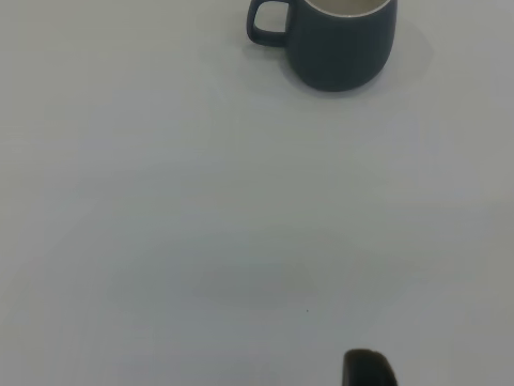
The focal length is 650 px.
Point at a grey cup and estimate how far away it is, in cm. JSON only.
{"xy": [339, 36], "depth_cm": 50.7}
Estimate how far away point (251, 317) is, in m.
0.486
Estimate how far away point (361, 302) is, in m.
0.490
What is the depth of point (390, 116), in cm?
56.6
